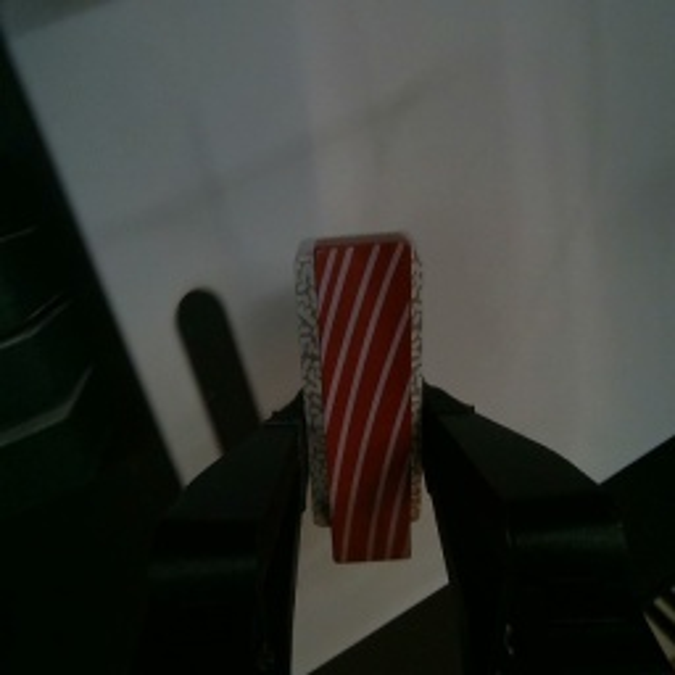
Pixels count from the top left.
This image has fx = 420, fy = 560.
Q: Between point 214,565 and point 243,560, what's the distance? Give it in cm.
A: 0.5
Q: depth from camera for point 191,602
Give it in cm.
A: 7.0
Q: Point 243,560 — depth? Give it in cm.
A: 7.0
